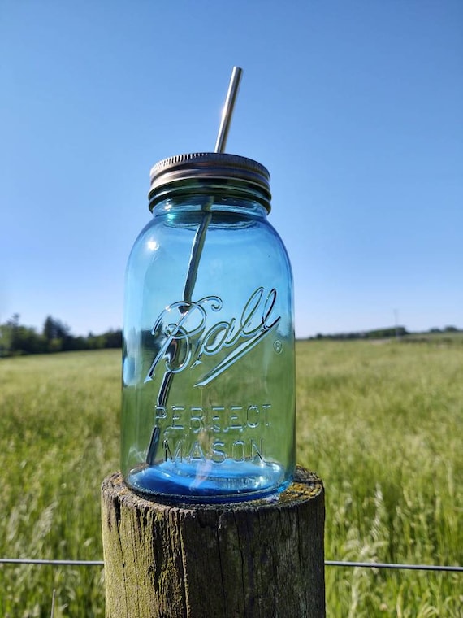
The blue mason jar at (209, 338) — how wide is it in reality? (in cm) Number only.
11.8

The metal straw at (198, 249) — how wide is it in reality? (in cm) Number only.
0.7

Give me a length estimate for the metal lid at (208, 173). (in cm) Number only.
8.0

